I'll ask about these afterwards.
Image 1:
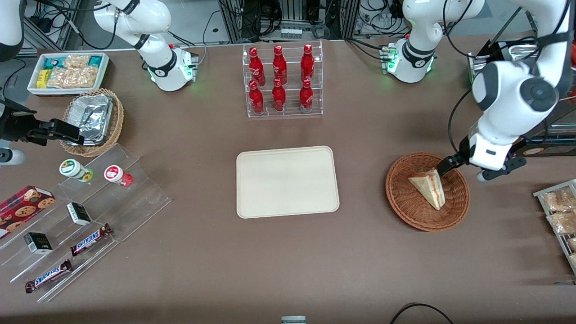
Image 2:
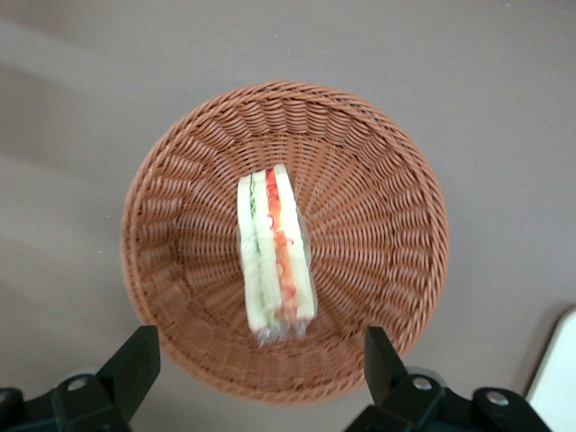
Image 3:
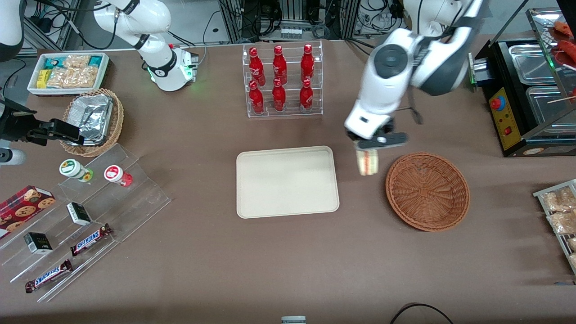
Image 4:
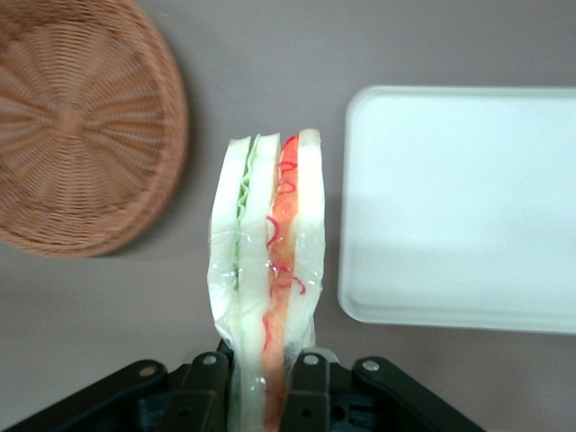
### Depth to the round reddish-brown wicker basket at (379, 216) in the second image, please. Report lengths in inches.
Approximately 13.8 inches.

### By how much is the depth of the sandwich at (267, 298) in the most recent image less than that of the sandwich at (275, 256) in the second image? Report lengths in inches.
4.8 inches.

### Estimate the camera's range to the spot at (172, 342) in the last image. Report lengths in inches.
Approximately 17.6 inches.

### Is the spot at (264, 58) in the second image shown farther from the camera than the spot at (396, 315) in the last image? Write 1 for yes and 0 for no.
0

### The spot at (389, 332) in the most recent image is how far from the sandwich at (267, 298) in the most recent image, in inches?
Approximately 13.2 inches.

